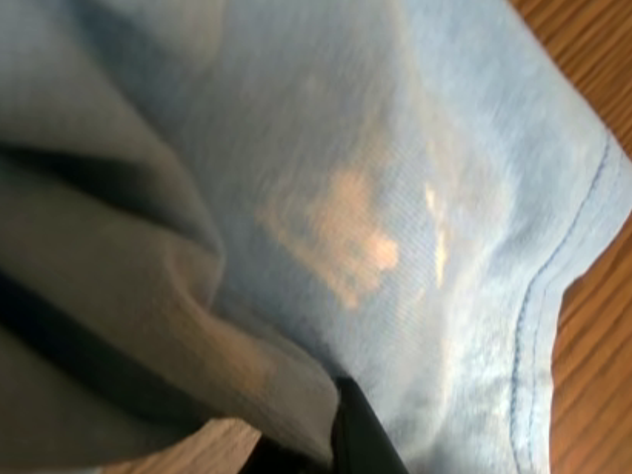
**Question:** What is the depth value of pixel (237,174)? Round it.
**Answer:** around 0.10 meters

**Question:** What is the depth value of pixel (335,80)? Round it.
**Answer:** around 0.10 meters

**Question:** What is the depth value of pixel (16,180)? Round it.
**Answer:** around 0.09 meters

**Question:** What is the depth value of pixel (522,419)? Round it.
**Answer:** around 0.14 meters

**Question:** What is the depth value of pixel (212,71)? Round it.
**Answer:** around 0.09 meters

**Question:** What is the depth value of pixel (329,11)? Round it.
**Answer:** around 0.09 meters

